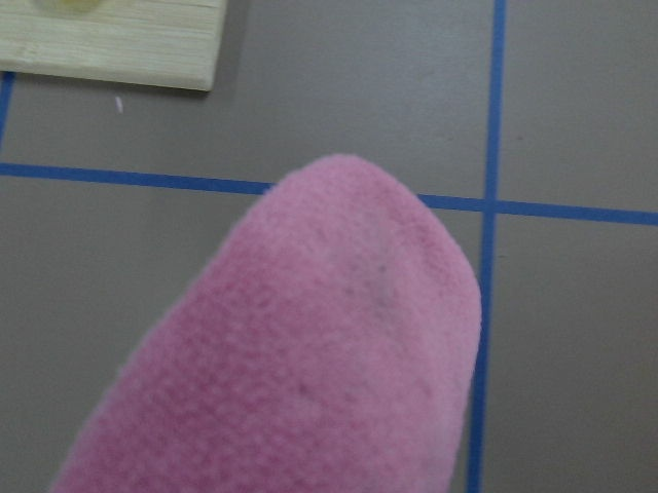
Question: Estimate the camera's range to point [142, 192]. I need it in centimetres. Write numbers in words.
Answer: thirty-seven centimetres

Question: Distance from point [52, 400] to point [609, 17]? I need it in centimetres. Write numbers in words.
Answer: fifty-three centimetres

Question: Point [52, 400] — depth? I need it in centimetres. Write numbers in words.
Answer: thirty-five centimetres

